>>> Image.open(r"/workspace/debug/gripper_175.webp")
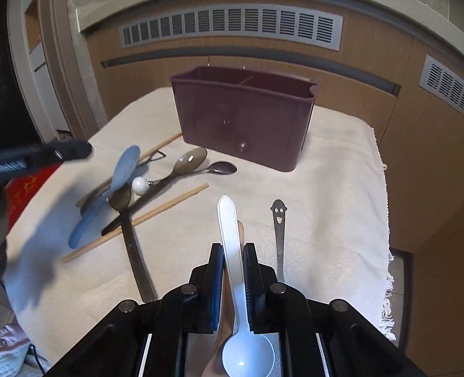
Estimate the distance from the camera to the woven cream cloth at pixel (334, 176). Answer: 241mm.
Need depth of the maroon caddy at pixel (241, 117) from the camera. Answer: 227mm.
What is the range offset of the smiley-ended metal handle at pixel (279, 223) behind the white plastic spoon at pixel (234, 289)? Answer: 84mm.
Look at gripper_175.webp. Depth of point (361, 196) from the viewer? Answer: 213mm.
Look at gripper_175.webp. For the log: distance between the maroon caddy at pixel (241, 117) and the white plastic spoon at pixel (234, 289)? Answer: 182mm.
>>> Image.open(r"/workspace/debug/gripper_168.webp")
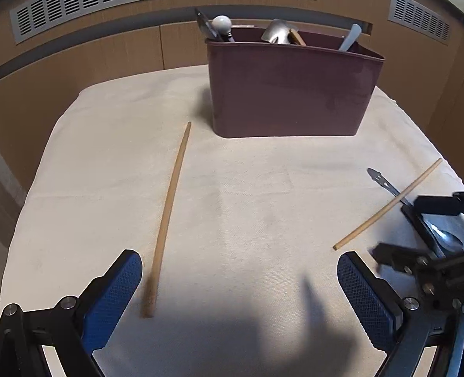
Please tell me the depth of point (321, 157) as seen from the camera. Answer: 233mm.
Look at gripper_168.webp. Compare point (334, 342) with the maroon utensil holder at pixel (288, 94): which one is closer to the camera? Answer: Point (334, 342).
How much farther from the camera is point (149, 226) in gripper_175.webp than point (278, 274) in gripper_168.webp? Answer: 49mm.
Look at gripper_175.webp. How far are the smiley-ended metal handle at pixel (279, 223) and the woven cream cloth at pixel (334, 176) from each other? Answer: 104mm.
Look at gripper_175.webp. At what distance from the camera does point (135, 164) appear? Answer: 243mm.
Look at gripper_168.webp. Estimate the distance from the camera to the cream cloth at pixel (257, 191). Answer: 203mm.
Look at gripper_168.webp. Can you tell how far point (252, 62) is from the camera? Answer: 185mm.
